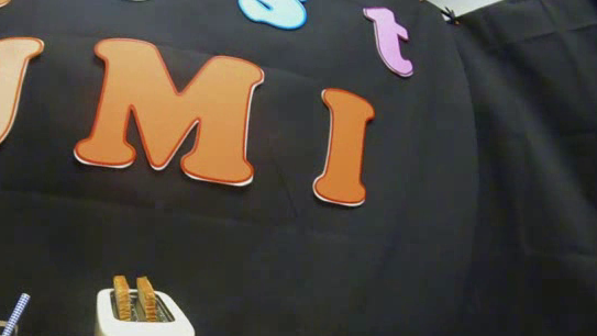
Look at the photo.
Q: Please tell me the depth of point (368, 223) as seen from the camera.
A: It's 0.861 meters away.
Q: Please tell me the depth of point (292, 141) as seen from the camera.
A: It's 0.771 meters away.
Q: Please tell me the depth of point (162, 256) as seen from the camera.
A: It's 0.595 meters away.
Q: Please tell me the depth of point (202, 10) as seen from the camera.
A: It's 0.740 meters away.
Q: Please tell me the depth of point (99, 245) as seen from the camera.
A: It's 0.541 meters away.
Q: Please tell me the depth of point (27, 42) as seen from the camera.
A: It's 0.528 meters away.
